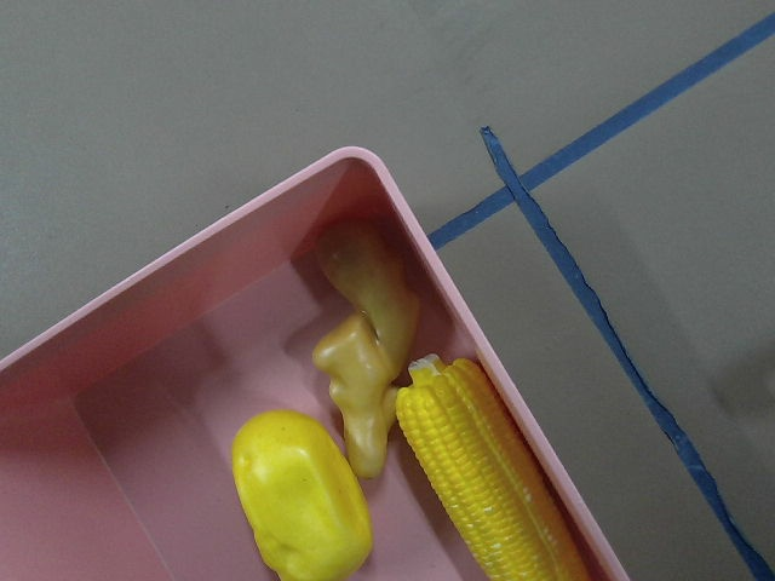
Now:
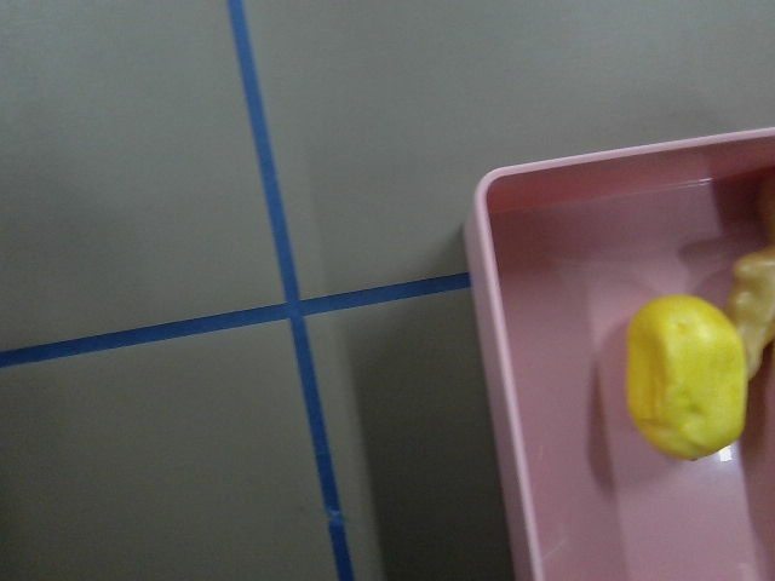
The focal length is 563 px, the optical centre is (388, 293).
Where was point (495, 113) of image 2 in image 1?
[55, 283]
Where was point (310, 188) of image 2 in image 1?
out of view
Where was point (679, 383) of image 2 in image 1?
[258, 526]
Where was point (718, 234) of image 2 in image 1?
[316, 314]
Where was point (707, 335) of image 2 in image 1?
[263, 469]
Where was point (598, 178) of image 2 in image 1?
[84, 349]
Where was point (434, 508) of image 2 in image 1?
out of view
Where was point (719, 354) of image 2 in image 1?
[285, 480]
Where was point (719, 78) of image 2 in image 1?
[255, 150]
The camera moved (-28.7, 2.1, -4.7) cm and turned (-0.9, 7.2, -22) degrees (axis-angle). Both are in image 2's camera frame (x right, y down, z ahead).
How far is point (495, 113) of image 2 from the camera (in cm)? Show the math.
Match in image 1: (55, 283)
Lens distortion: small
With the camera's turn undone = (55, 283) rotated by (0.9, -7.2, 22) degrees = (-15, 124)
Parallax in x = -15 − 495 = -510 px
Pixels from centre = -15 − 388 = -403 px
Depth = (focal length × move right − pixels from centre × move ahead) / parallax = (563 × (-28.7) − (-403) × (-4.7)) / (-510) = (-16158.1 − 1894.1) / (-510) = -18052.2 / (-510) = 35.4 cm
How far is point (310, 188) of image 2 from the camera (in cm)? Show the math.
Match in image 1: out of view, so can't triangulate
Depth ≈ 35.4 cm
